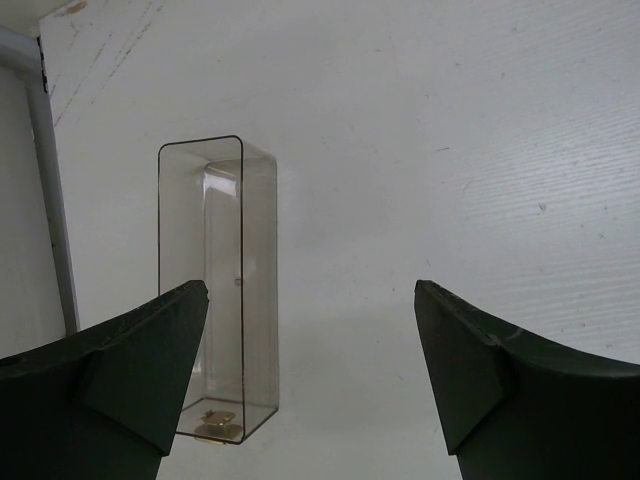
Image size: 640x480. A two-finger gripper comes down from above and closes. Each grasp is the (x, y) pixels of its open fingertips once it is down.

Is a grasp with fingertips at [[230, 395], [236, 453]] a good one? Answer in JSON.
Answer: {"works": true}

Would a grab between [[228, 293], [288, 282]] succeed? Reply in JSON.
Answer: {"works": true}

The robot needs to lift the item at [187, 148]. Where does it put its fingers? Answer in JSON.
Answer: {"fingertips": [[233, 287], [284, 250]]}

